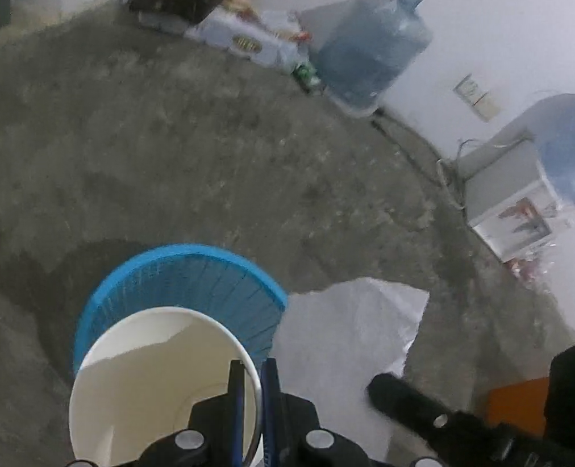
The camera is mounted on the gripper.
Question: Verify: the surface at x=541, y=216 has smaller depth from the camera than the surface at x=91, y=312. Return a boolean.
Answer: False

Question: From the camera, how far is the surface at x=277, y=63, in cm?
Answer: Relative to the camera, the surface at x=277, y=63 sits at a depth of 97.5 cm.

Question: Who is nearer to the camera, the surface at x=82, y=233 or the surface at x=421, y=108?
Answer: Looking at the surface at x=82, y=233 and the surface at x=421, y=108, the camera sits closer to the surface at x=82, y=233.

